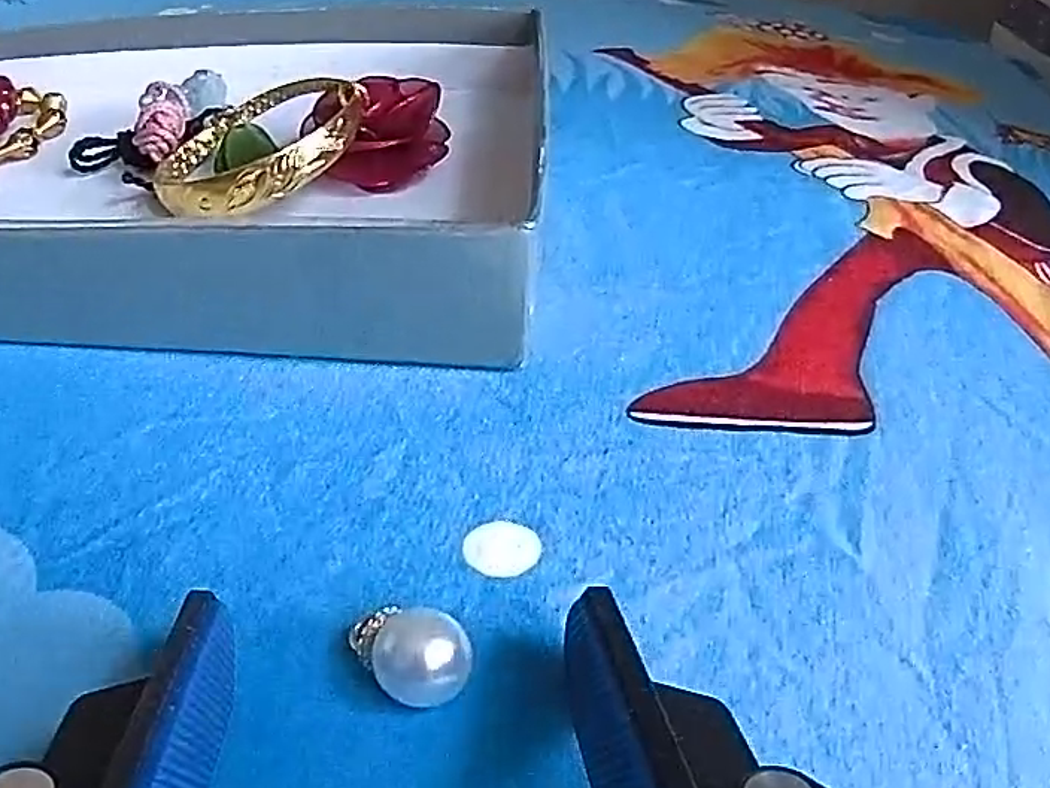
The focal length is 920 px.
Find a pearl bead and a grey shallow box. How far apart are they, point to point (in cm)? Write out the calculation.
Pearl bead: at (419, 657), depth ~ 12.0 cm
Grey shallow box: at (38, 252), depth ~ 18.3 cm
Difference across the image ~ 10.2 cm
Depth difference = 18.3 - 12.0 = 6.3 cm
Total distance = sqrt(difference across the image**2 + depth difference**2) = sqrt(10.2**2 + 6.3**2) = 12.0 cm
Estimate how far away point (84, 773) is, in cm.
8.0
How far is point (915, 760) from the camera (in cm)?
11.0
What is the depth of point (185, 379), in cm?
18.9
